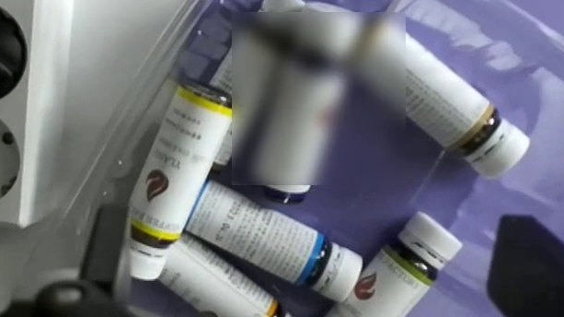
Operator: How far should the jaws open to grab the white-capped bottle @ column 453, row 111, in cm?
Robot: roughly 2.4 centimeters
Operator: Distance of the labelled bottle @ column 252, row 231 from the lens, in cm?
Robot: I'd say 27.6 centimeters.
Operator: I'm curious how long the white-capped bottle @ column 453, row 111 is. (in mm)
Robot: 76 millimeters.
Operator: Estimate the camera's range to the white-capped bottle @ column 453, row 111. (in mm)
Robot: Around 258 millimeters.
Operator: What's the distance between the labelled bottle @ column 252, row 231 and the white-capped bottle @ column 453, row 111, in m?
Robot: About 0.091 meters.
